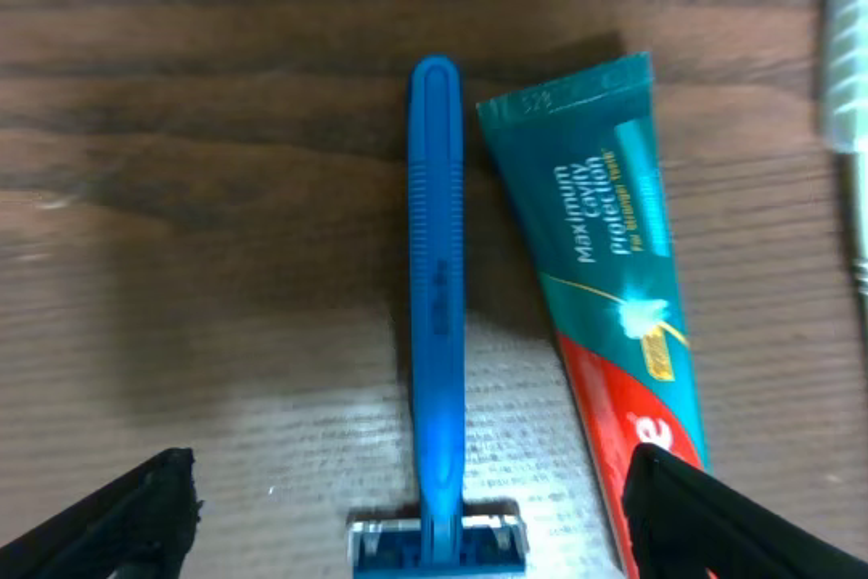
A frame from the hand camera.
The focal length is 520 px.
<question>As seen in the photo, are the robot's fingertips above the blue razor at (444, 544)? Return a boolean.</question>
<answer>True</answer>
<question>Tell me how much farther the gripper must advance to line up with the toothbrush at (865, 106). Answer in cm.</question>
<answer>4</answer>
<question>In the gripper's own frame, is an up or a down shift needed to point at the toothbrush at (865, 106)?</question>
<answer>up</answer>
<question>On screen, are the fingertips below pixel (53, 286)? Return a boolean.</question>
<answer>True</answer>
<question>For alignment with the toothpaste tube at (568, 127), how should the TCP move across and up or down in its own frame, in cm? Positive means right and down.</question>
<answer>(+3, -6)</answer>
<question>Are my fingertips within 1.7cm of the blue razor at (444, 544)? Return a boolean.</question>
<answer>False</answer>
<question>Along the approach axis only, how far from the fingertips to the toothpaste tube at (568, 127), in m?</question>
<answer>0.03</answer>
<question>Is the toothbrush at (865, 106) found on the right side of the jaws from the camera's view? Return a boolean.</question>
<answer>True</answer>
